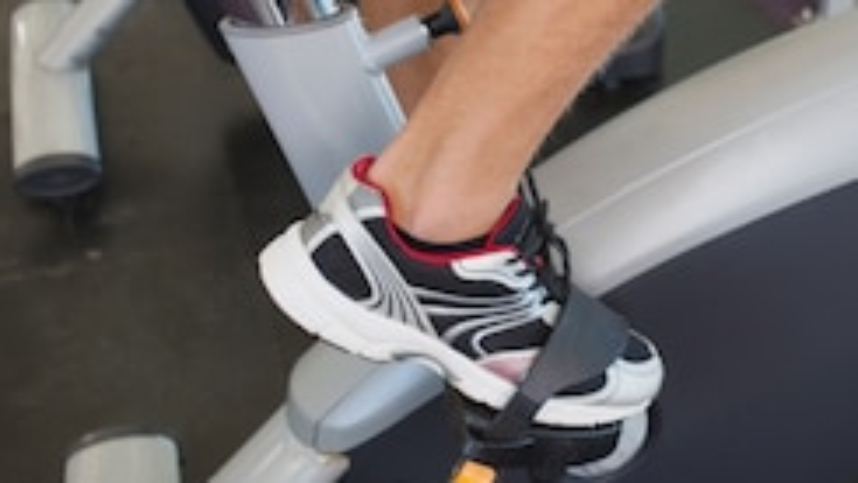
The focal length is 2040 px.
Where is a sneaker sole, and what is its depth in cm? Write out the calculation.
Position in the image: (418, 344)
Edges: (260, 274), (625, 421)
Span in pixels = √((625 - 260)² + (421 - 274)²) = 393 px
Physical span ≈ 27.0 cm
Distance = focal length · physical span / span in pixels = 2040 · 27.0 / 393 = 140.2 cm
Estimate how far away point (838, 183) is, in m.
1.588
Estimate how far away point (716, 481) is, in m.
1.696
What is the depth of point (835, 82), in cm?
160.2
